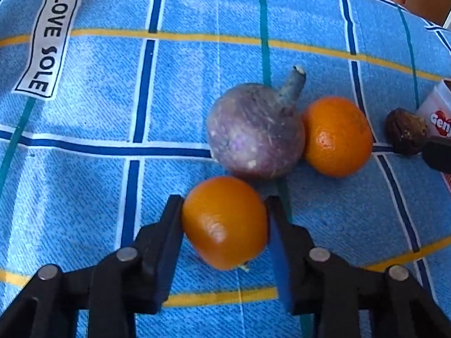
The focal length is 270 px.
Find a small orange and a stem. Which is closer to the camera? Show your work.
Small orange: pixel (225, 222), depth: about 9.5 cm
Stem: pixel (293, 85), depth: about 11.7 cm
Comparison: 9.5 < 11.7
Closer: small orange
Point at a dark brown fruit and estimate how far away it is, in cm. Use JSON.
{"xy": [405, 137], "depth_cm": 15.7}
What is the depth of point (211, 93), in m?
0.17
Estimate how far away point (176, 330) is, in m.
0.09
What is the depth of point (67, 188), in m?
0.12
